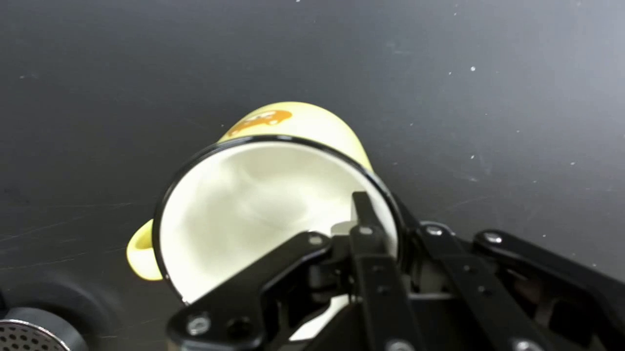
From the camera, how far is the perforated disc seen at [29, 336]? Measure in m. Approx. 0.278 m.
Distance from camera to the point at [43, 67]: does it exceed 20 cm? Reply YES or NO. YES.
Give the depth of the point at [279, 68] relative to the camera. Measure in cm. Approx. 23.9 cm.
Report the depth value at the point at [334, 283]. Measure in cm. Approx. 12.2 cm.
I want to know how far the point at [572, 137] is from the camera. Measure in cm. Approx. 24.7 cm.
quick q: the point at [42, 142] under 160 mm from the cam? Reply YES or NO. NO.
